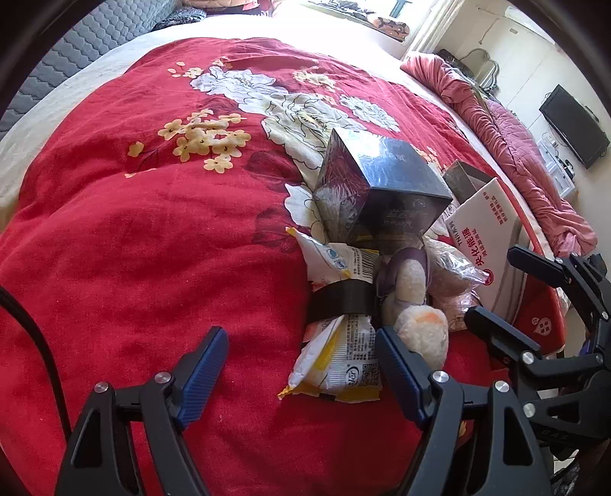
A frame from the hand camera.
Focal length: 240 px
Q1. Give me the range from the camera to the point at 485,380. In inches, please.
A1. 6.1 inches or so.

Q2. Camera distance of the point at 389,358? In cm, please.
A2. 9.2 centimeters, roughly.

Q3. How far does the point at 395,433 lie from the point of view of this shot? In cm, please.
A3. It's about 11.6 centimeters away.

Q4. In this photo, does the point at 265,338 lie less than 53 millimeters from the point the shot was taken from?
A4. No

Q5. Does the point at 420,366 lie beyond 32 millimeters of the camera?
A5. Yes

